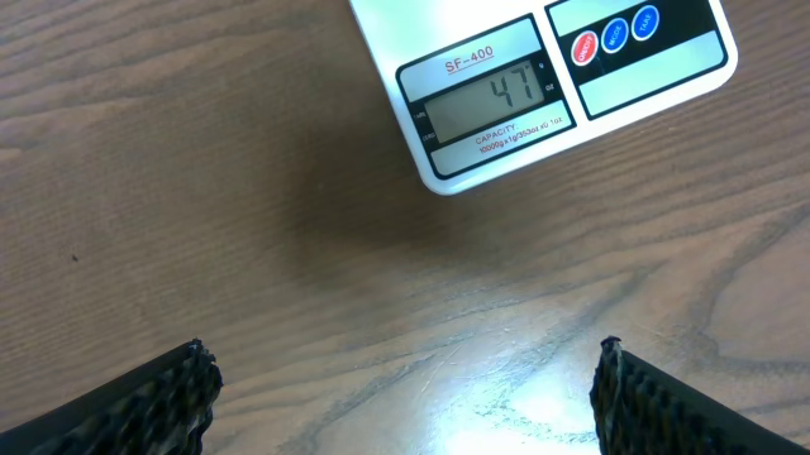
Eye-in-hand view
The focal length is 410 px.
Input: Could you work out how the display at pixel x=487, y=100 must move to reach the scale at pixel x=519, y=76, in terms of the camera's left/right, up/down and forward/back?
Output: right by 1.4 cm; up by 1.1 cm; back by 0.1 cm
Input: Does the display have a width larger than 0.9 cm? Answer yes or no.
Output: yes
